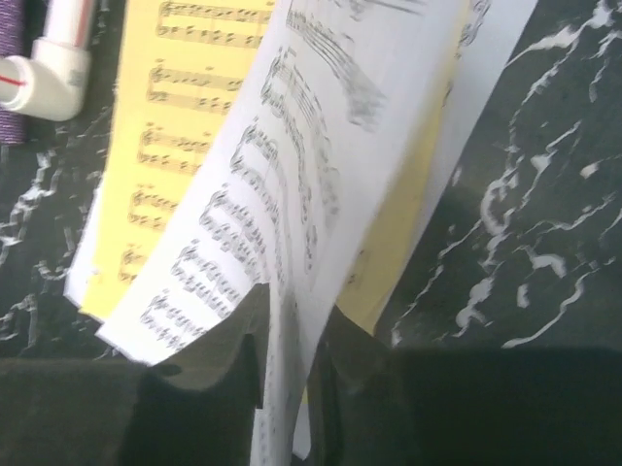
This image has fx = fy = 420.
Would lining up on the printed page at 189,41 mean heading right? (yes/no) no
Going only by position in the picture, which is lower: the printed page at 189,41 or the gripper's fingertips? In the picture, the gripper's fingertips appear lower than the printed page at 189,41.
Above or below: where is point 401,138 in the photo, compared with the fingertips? Point 401,138 appears above the fingertips in the photo.
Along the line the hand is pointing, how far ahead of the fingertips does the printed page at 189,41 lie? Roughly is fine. 19 cm in the pointing direction.
